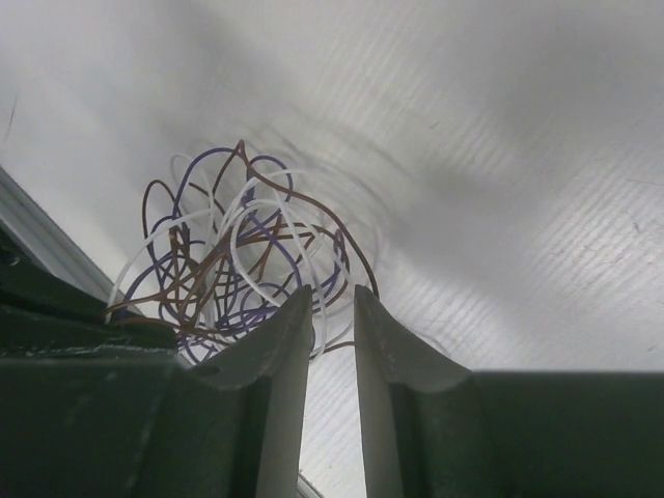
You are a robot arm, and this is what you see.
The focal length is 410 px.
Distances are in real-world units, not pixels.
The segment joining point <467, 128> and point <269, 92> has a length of 0.10 m.
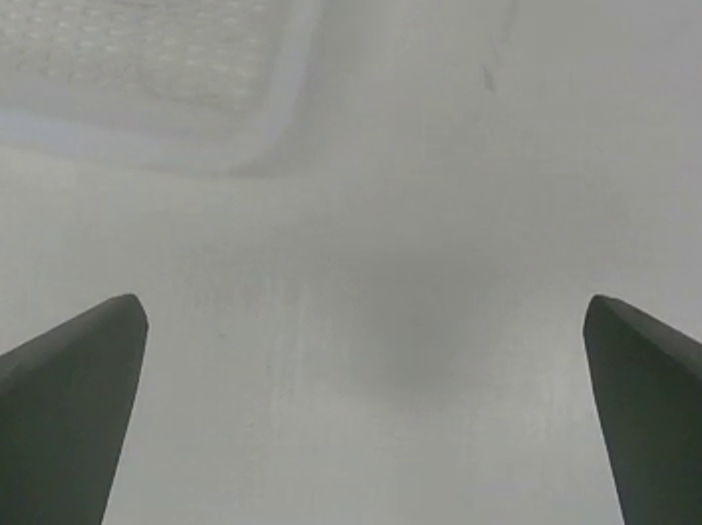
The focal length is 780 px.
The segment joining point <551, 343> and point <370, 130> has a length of 0.16 m.
